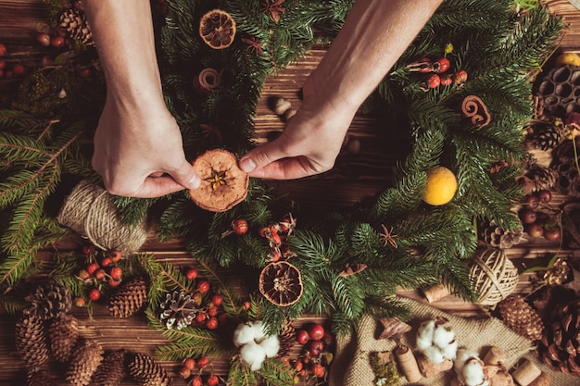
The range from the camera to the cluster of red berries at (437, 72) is 69.2 cm.
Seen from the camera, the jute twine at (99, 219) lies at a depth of 71.2 cm.
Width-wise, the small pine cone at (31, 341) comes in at 3.3 cm.
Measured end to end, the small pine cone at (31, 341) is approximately 6.0 cm.
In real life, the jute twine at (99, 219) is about 9.4 cm long.
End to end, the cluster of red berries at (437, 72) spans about 6.2 cm.
